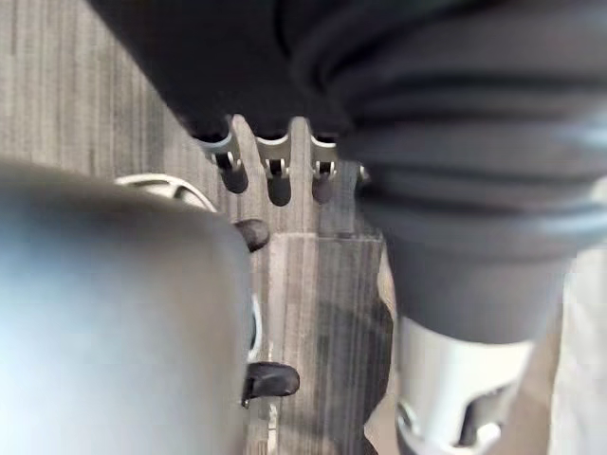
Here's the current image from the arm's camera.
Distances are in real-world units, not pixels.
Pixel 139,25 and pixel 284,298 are 56.3 centimeters apart.
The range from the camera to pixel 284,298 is 59.7 centimeters.
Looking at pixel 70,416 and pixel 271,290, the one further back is pixel 271,290.
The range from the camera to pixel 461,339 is 6.2 centimeters.
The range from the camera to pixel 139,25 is 6.1 centimeters.
